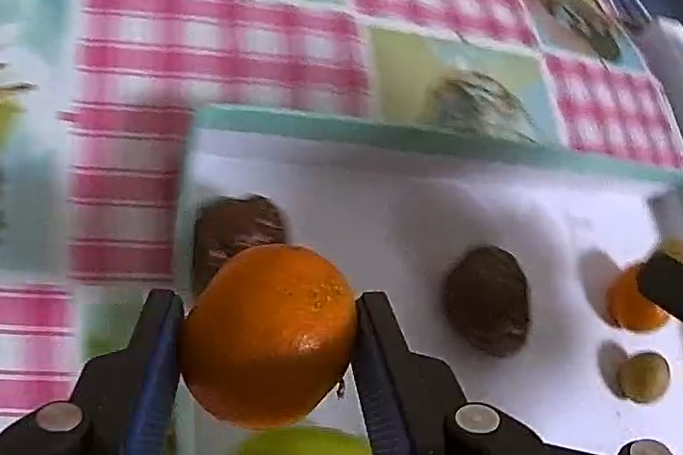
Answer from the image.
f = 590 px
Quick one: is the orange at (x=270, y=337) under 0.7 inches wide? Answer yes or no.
No
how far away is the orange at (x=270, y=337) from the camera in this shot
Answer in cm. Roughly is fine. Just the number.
10
